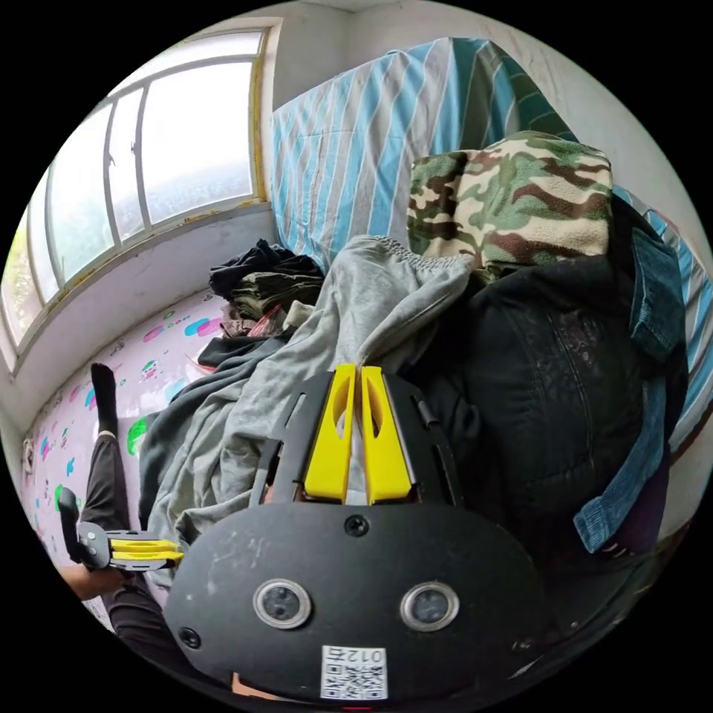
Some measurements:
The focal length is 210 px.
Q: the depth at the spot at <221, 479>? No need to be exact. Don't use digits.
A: Twenty centimetres.
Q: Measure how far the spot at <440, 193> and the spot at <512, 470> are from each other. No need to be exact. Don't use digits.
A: Forty centimetres.
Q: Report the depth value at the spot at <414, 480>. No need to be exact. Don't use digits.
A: Six centimetres.
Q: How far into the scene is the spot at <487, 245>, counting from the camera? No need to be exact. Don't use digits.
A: Twenty centimetres.
